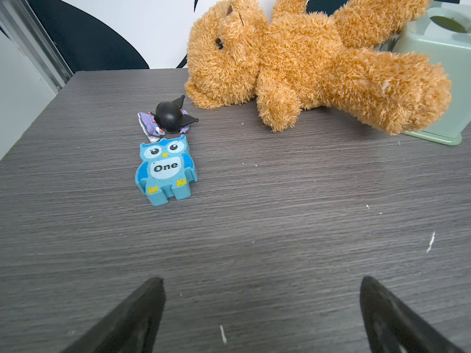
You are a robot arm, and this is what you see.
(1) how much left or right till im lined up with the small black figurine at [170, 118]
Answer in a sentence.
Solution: The side-to-side move that centers the gripper on the small black figurine at [170, 118] is 10.0cm left.
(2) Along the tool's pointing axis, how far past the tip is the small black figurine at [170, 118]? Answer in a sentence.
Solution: The forward offset of the small black figurine at [170, 118] from the gripper's fingertips along the gripper's pointing direction is 17.4cm.
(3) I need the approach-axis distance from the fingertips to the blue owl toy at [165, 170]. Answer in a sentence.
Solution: Along the gripper's pointing direction, the blue owl toy at [165, 170] lies ahead of the fingertips by 10.9cm.
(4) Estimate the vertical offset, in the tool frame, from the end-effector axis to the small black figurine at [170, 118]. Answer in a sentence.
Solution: Viewed through the wrist-mounted camera, the small black figurine at [170, 118] is displaced vertically from the gripper's boresight by 3.6cm up.
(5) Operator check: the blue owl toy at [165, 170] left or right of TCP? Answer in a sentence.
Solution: Aligning the TCP with the blue owl toy at [165, 170] requires a shift to the left.
